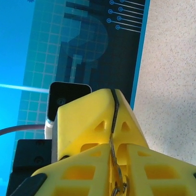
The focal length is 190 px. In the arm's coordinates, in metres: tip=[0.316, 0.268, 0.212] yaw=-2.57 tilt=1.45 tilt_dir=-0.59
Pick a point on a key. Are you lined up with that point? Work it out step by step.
Key: at (116, 104)
Where the gripper would land, going straight down: (118, 153)
Offset right in the image ≈ 0.012 m
Offset up in the image ≈ 0.019 m
Image right, in the arm's axes = (cos(yaw), sin(yaw)) = (cos(-2.57), sin(-2.57)) = (-0.841, -0.541)
Image up, in the arm's axes = (-sin(yaw), cos(yaw)) = (0.541, -0.841)
Move = offset right × image right + offset up × image up = 0.012 × (-0.841, -0.541) + 0.019 × (0.541, -0.841) = (0.000, -0.022) m
New position = tip + move = (0.316, 0.268) + (0.000, -0.022) = (0.316, 0.246) m
Distance to move = √(0.000² + (-0.022)²) = 0.022 m
Lined up (within 0.02 m)? 0.022 ≥ 0.02, so no
